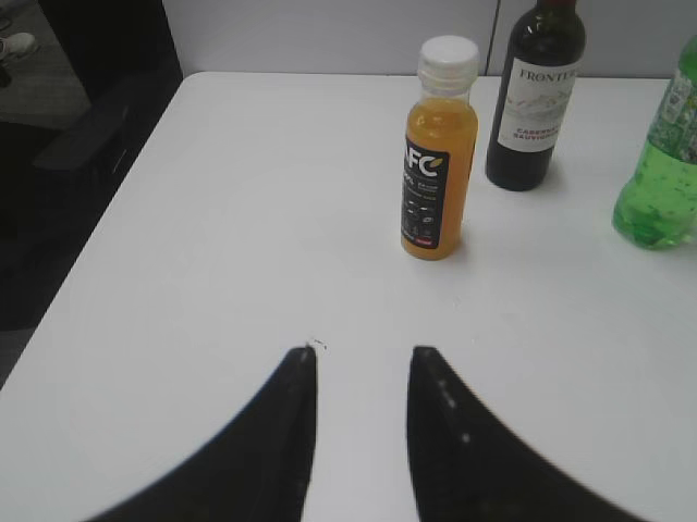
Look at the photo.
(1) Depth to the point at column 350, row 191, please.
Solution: approximately 536 millimetres
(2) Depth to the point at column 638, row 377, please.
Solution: approximately 390 millimetres
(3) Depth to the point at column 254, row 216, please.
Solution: approximately 510 millimetres
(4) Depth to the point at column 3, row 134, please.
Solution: approximately 1045 millimetres
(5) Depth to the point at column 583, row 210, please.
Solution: approximately 516 millimetres
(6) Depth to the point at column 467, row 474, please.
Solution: approximately 71 millimetres
